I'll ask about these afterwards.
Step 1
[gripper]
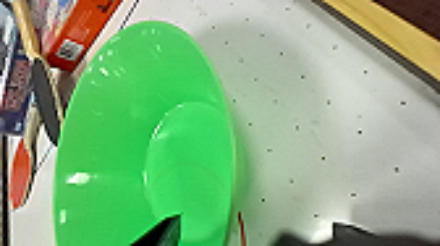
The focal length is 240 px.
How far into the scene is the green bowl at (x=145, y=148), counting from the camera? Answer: 23.6 cm
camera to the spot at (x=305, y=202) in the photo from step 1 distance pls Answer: 14.2 cm
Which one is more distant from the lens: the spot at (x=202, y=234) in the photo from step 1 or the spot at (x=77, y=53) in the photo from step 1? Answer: the spot at (x=77, y=53) in the photo from step 1
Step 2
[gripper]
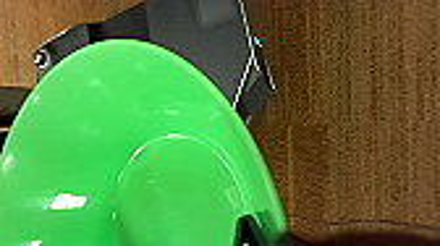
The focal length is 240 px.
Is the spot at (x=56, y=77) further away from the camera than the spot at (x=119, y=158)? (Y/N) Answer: N
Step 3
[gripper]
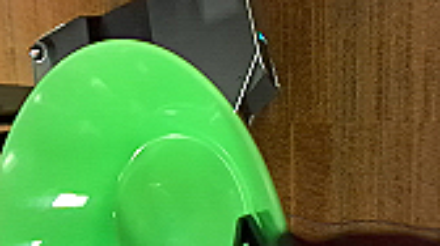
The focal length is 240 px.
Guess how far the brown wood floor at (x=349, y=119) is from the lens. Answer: 68.0 cm
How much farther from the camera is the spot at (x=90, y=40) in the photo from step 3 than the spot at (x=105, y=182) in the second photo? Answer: 40.4 cm
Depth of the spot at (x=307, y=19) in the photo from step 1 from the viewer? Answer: 15.9 cm
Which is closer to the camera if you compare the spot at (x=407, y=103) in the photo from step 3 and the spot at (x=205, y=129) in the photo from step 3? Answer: the spot at (x=205, y=129) in the photo from step 3
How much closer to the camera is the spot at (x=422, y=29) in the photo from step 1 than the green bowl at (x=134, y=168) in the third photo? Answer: 8.8 cm
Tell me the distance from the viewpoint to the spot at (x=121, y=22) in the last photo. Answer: 60.9 cm
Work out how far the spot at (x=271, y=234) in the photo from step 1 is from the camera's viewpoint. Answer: 15.2 cm
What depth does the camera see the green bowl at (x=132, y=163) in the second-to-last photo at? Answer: 19.9 cm
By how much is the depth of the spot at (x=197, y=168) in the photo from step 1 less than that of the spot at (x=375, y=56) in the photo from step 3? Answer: 44.9 cm
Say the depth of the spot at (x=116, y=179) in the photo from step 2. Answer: 20.1 cm
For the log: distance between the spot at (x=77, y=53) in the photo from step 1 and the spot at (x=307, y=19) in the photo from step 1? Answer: 37.5 cm
